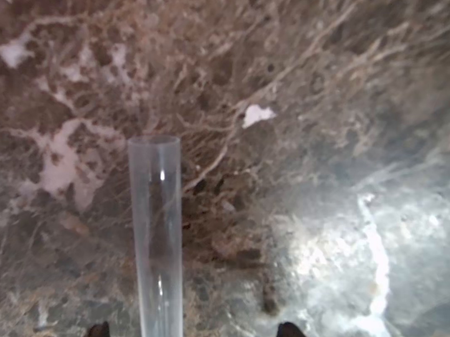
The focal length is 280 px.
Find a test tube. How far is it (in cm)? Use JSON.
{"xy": [155, 171], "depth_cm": 9.1}
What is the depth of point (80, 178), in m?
0.095
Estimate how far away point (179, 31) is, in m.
0.080
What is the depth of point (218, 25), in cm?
7.9
